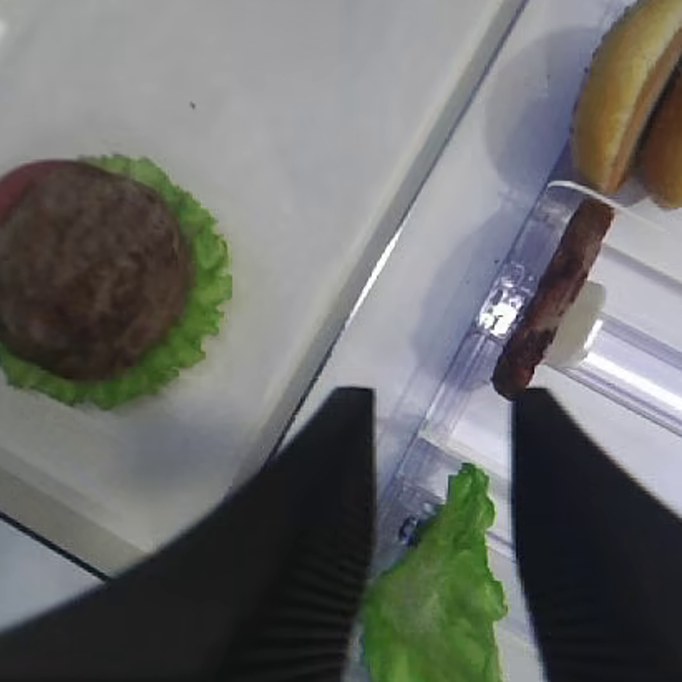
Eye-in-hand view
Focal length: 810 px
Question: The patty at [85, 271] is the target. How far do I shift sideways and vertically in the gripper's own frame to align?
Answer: 157 mm to the left / 67 mm down

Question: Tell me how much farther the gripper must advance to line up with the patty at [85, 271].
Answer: Around 225 mm

